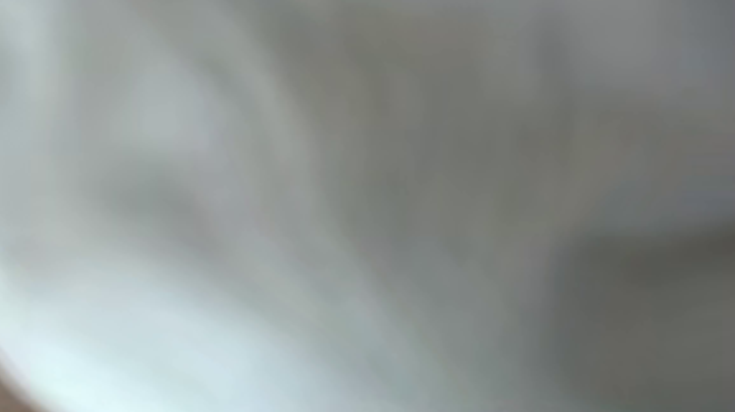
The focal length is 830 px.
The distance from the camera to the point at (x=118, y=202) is 16 cm.
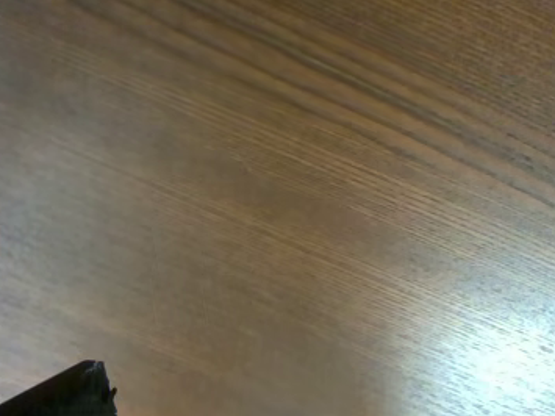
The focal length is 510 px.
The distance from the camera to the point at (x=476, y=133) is 22 cm.
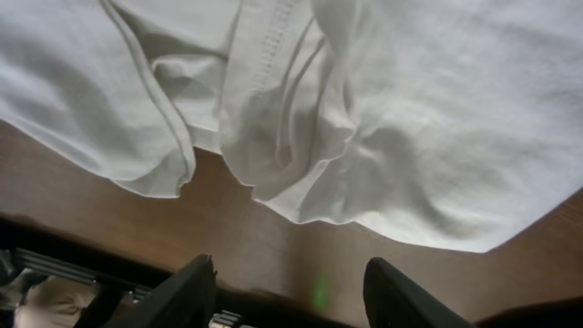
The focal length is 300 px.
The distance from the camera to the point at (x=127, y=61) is 14 cm.
